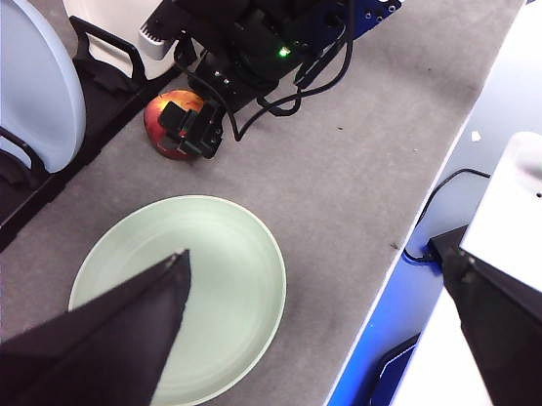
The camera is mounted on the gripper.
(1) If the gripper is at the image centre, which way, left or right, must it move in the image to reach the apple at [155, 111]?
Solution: left
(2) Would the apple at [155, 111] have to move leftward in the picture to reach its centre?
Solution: no
